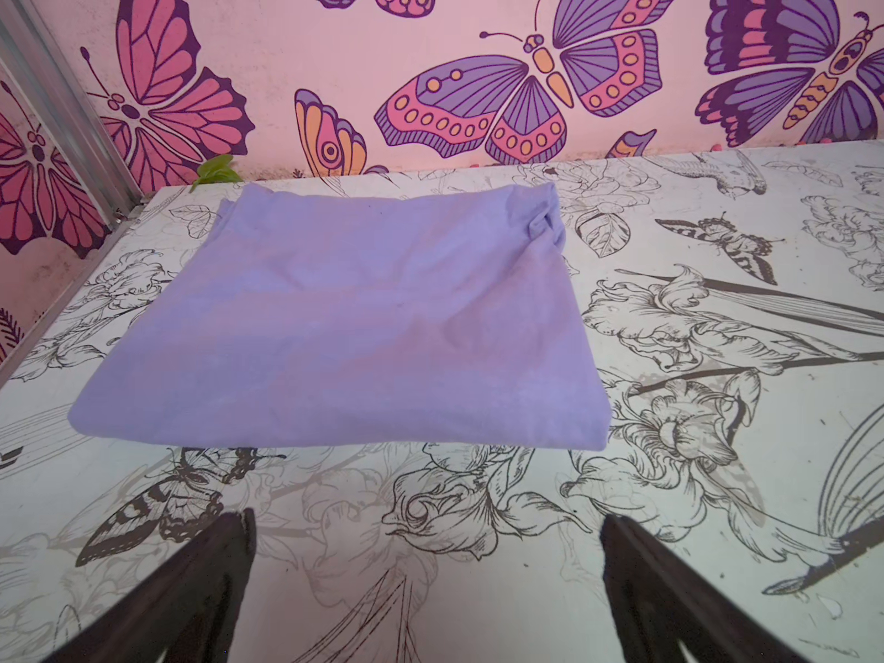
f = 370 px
Hey, is the small green leaf within 100cm of your fingertips right now? Write 1 for yes and 0 for no.
Answer: 1
tcp to the shirt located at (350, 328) along the approach axis, how far
Answer: 12.8cm.
Operator check: the shirt left or right of TCP?
Answer: Left.
